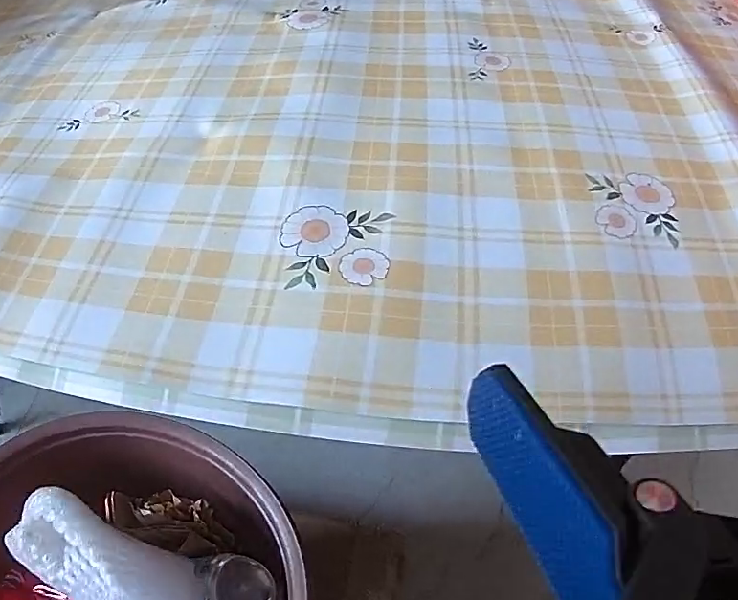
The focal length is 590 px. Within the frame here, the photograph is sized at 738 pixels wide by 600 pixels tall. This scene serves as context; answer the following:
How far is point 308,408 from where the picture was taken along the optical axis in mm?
263

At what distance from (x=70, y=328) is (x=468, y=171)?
0.824ft

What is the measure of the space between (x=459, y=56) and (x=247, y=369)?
1.036 ft

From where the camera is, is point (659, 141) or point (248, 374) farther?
point (659, 141)

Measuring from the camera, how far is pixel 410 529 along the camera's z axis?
665mm

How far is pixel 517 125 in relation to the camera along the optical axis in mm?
386

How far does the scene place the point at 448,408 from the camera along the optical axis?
0.858ft

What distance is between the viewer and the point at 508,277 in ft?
1.003

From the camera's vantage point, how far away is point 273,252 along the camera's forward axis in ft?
1.052

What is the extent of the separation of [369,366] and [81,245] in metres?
0.189

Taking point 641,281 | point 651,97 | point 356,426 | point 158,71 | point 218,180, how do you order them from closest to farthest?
point 356,426
point 641,281
point 218,180
point 651,97
point 158,71

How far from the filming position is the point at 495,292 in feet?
0.986

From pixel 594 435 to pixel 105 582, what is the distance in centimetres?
25.8

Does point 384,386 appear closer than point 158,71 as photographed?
Yes

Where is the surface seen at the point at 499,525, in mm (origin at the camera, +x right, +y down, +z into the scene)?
(169, 277, 678)

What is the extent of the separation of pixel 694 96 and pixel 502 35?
0.177 m

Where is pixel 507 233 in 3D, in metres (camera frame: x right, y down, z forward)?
(0.079, -0.035, 0.325)

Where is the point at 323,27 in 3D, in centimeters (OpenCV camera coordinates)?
(-3.4, -24.0, 48.2)

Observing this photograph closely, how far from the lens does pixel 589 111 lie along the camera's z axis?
0.397 metres

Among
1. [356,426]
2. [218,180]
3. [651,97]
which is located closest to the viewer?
[356,426]

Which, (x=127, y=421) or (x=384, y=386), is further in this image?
(x=127, y=421)

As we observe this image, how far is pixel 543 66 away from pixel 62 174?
379 mm

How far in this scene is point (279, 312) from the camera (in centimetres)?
29.4
